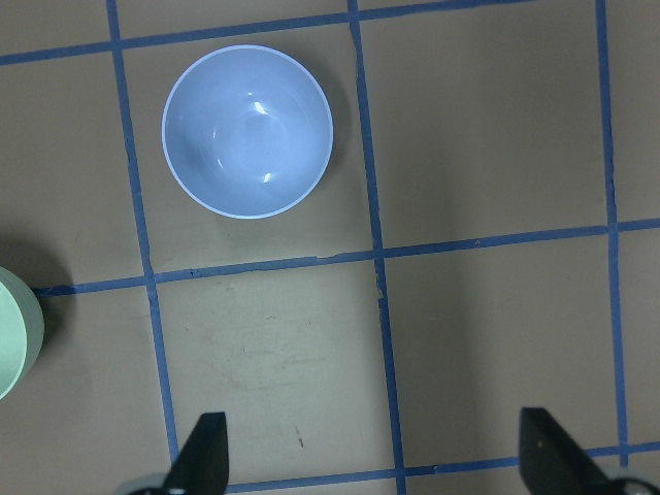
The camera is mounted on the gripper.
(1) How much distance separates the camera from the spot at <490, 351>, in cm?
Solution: 50.1 cm
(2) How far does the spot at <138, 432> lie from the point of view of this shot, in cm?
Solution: 51.5 cm
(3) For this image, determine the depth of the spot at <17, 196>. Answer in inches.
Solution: 19.4 in
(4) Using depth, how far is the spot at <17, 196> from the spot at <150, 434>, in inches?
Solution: 11.3 in
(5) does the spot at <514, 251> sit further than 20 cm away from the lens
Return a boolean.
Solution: true
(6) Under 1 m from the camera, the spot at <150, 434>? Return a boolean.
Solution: true
